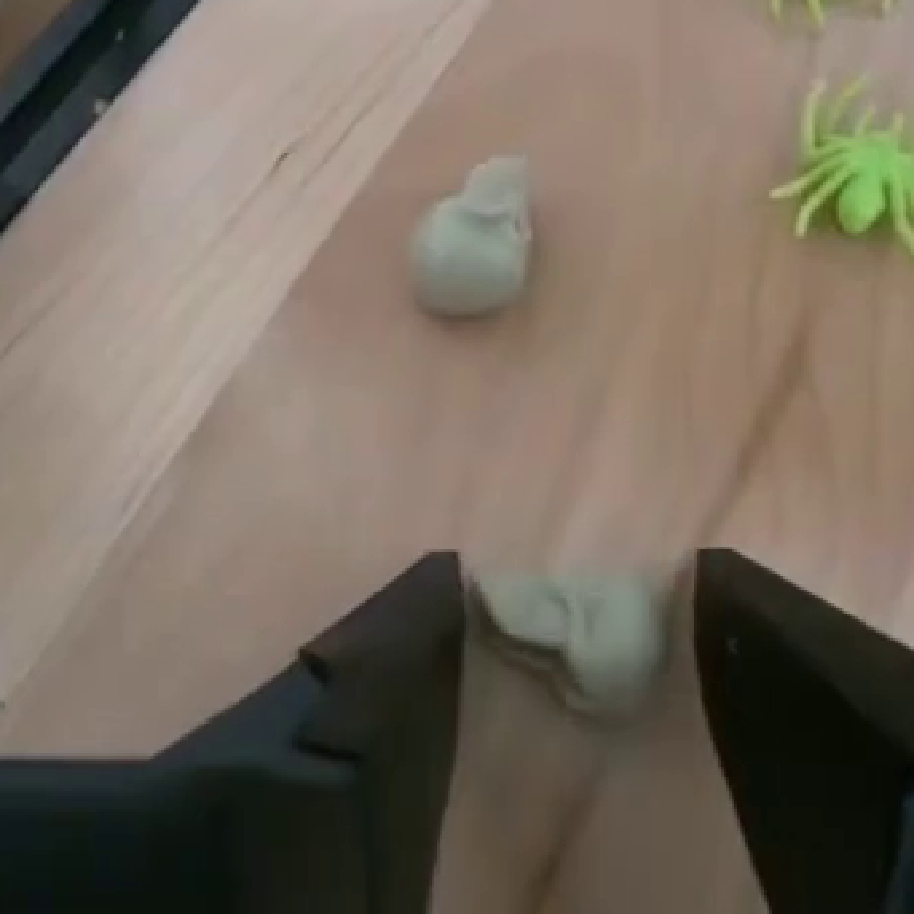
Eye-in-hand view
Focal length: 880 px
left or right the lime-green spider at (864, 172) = right
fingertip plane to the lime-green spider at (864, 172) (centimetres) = 4
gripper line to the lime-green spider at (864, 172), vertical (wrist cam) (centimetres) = 5 up
